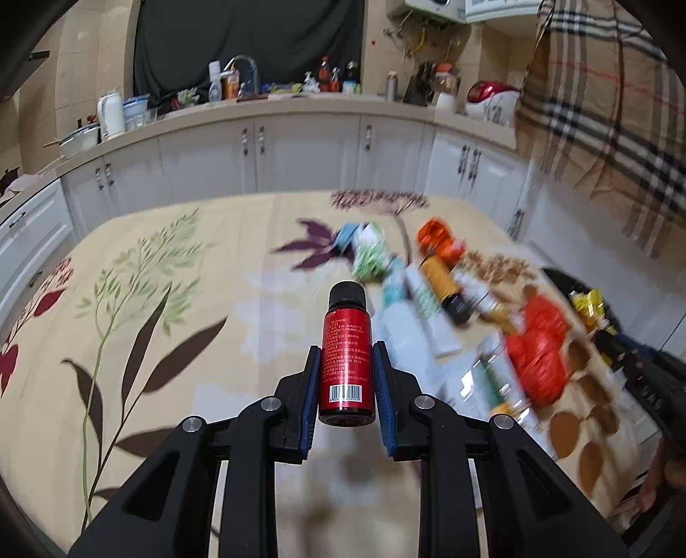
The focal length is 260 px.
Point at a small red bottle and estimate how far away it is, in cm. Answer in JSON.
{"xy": [346, 386], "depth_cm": 9.7}
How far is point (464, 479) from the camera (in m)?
0.045
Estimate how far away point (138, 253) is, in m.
0.275
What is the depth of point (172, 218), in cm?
35.7
